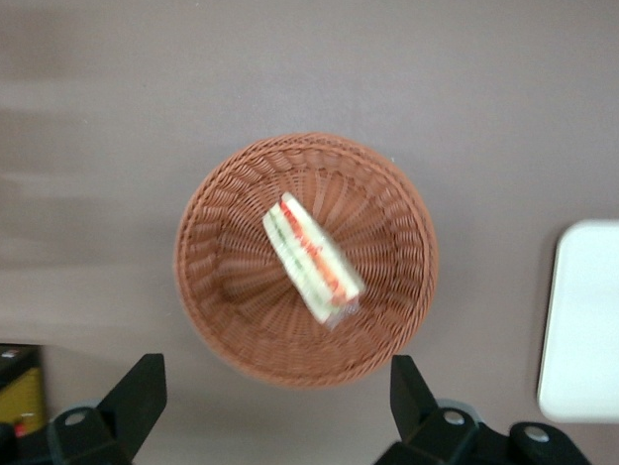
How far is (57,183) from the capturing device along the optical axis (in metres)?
0.467

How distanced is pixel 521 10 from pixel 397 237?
0.952 ft

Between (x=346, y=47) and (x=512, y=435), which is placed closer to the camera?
(x=512, y=435)

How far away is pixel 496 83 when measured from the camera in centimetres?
44.7

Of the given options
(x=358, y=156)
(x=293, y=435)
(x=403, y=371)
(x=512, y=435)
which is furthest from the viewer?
(x=293, y=435)

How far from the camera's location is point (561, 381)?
50.7 cm

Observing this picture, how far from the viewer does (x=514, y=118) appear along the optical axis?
17.84 inches

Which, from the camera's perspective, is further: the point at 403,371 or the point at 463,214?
the point at 463,214

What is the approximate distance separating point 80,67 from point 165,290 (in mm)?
281

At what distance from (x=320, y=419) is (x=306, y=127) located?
0.387m

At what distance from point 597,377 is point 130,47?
2.358 ft

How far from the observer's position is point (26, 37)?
0.440m

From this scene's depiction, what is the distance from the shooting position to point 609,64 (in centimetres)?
44.3

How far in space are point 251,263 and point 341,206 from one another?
0.129 meters

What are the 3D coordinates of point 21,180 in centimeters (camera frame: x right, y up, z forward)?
(-35.2, 6.3, 46.7)

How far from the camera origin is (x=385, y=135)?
457 mm

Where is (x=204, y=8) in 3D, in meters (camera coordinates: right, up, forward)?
(-0.119, 0.253, 0.435)

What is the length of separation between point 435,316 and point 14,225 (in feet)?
1.785

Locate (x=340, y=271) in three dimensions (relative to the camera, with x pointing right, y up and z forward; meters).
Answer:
(0.029, -0.037, 0.365)

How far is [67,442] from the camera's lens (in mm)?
94

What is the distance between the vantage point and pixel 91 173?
0.465m

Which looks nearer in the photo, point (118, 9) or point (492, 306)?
point (118, 9)

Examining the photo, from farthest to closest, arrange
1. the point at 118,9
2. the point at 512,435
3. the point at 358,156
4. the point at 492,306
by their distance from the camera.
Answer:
the point at 492,306 → the point at 118,9 → the point at 358,156 → the point at 512,435
